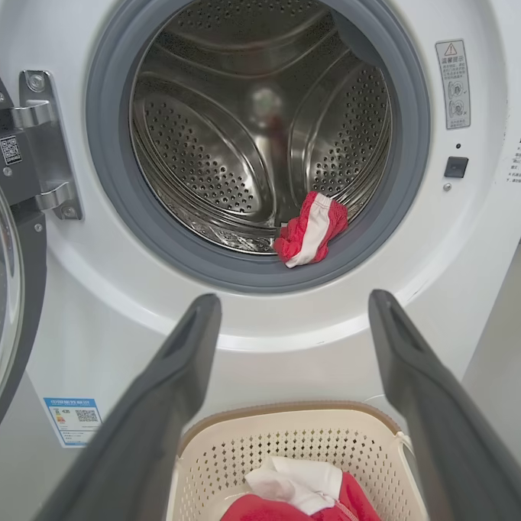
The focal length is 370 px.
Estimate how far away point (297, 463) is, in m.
0.500
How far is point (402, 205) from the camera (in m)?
0.405
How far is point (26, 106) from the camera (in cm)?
31.8
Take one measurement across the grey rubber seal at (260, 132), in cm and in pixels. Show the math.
True span ~ 32.6 cm
Edge pixels: (87, 132), (429, 132)
Span in the image = 429 - 87 = 342 px
